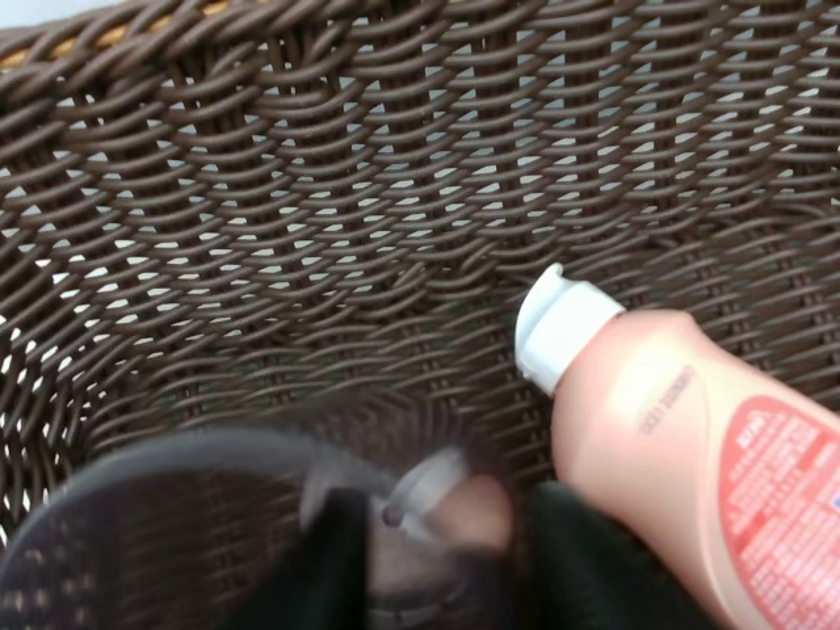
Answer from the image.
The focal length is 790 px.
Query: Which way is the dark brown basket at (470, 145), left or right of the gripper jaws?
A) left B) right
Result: B
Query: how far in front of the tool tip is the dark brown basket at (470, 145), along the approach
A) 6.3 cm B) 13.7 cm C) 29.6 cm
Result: B
